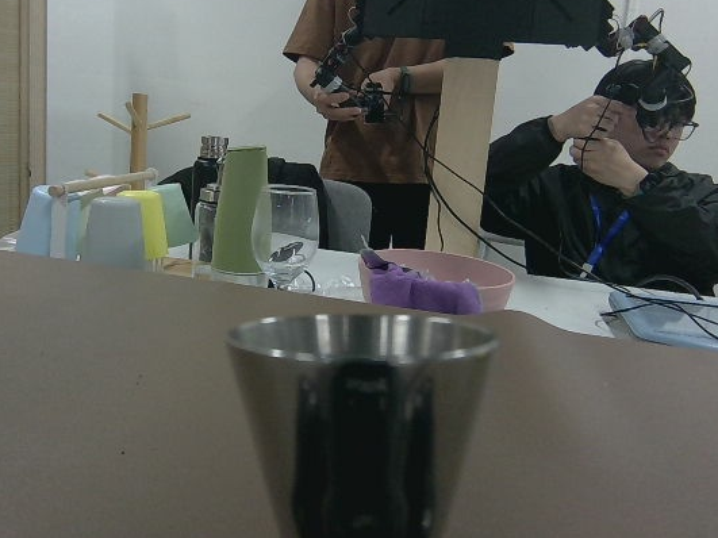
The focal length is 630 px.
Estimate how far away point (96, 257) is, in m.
0.730
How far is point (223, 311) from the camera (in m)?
0.542
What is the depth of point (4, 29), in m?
1.794
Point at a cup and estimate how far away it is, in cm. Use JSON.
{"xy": [360, 400], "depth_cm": 17.5}
